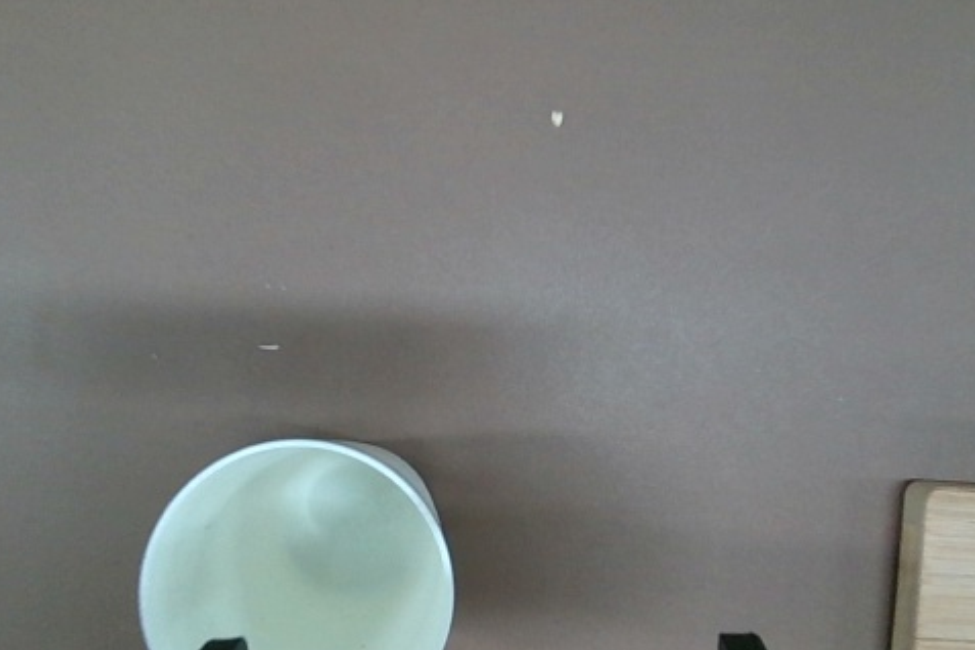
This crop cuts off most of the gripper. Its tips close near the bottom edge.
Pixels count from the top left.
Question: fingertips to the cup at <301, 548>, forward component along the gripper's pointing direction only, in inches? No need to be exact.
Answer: 4 inches

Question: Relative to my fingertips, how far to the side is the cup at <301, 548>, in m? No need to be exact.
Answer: left: 0.07 metres

